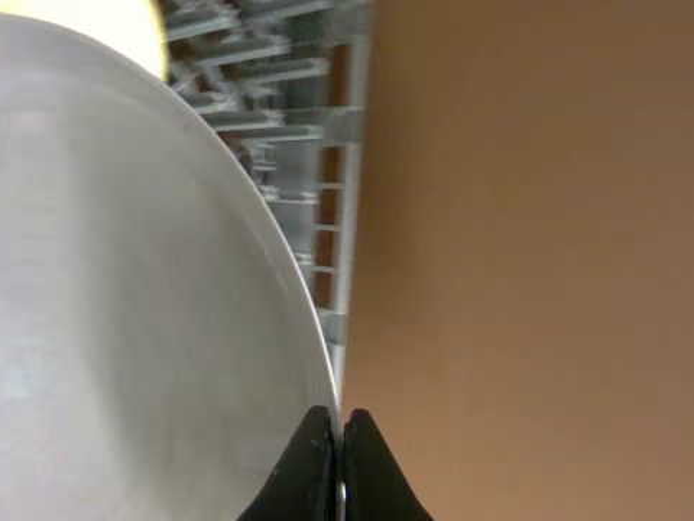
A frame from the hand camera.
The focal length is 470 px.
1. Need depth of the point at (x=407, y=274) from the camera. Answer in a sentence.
It's about 19.5 inches away.
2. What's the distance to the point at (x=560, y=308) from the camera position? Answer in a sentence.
That's 16.9 inches.
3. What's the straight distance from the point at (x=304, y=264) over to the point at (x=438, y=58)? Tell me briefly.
Around 9.8 inches, point to point.
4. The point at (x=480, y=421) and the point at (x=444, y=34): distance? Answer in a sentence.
It's about 15.5 inches.
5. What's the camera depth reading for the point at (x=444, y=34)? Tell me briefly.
Somewhere near 18.8 inches.
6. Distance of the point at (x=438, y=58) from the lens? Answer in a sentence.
The depth is 18.7 inches.
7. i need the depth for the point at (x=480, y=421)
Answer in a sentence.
The depth is 18.9 inches.
